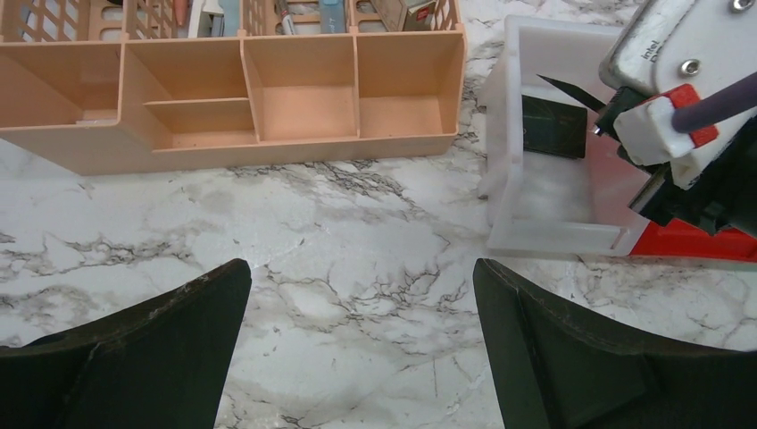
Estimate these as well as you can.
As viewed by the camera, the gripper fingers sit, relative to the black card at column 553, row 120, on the left.
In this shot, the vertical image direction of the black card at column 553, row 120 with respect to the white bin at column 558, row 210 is up.
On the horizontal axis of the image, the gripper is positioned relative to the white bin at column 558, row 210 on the left.
